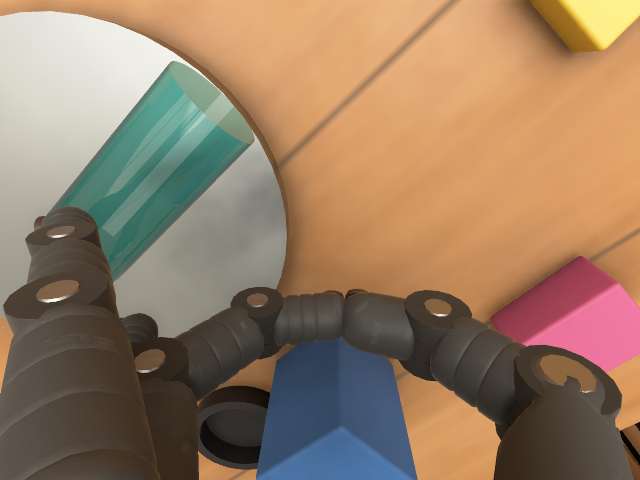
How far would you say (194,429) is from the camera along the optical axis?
0.253 ft

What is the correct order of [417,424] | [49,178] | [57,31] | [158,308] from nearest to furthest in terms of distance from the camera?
[57,31]
[49,178]
[158,308]
[417,424]

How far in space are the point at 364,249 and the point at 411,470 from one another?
9.9 centimetres

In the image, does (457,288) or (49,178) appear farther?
(457,288)

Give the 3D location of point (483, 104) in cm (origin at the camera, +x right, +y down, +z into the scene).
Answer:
(6.9, -5.7, 15.2)

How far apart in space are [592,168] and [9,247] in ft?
0.895

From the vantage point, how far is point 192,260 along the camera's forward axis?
173 mm

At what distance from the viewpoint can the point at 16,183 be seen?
0.519 ft

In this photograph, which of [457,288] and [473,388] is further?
[457,288]

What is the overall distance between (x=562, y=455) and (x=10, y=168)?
21.0cm

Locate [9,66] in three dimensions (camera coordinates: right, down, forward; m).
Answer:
(-0.119, -0.066, 0.138)

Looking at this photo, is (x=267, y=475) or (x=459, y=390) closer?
(x=459, y=390)

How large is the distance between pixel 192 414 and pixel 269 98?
0.402ft

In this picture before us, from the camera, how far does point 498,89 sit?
14.9 centimetres

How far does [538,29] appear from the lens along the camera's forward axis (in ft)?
0.459

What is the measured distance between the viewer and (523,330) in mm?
176

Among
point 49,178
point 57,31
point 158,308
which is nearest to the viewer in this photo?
point 57,31

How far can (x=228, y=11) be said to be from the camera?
0.139 meters

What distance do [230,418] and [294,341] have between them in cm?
16.2

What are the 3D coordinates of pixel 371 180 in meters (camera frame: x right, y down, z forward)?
(0.024, -0.027, 0.167)

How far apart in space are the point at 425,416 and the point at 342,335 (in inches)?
6.29

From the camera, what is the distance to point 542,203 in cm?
17.0

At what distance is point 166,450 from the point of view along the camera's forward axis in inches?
2.63
